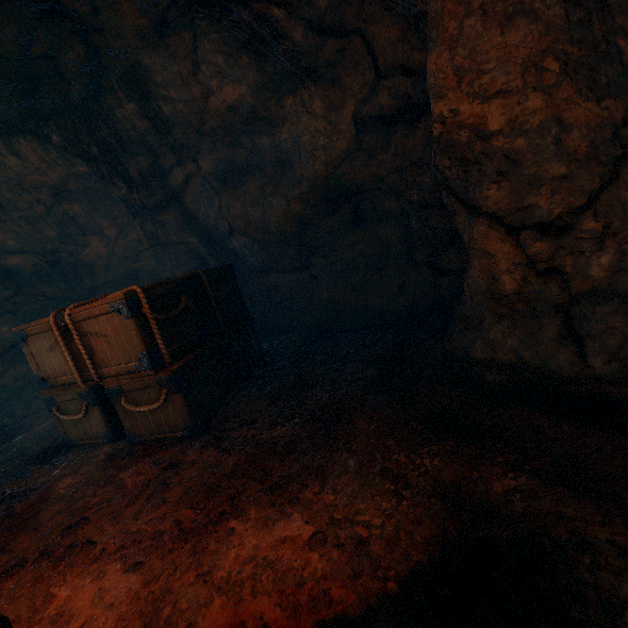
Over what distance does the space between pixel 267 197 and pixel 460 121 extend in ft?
13.2

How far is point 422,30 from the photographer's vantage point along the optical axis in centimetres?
363

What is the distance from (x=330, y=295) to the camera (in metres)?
6.31

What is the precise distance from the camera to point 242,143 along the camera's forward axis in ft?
22.1

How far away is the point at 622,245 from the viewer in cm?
249

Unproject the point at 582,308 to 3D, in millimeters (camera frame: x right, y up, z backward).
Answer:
(2142, 48, -2698)

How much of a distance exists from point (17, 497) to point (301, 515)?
3.27 metres

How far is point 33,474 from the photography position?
13.2 feet

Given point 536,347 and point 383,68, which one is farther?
point 383,68

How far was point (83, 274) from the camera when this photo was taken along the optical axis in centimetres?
857

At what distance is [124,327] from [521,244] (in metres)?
3.86

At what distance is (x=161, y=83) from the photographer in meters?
5.64

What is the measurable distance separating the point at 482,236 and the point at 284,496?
2.71 metres

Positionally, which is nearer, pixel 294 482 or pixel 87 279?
pixel 294 482

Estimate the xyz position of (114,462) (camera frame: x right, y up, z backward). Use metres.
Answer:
(-2.15, -1.60, -3.70)

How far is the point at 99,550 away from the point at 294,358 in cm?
328

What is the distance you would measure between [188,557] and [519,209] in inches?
137

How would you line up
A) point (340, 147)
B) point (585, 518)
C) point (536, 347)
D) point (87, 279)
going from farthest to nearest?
point (87, 279) → point (340, 147) → point (536, 347) → point (585, 518)

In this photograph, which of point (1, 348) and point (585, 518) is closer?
point (585, 518)

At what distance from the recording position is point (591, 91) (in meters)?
2.60

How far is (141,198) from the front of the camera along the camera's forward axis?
23.0ft

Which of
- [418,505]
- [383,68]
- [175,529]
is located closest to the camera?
[418,505]

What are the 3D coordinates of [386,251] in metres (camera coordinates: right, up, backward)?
(1.22, 1.04, -5.65)
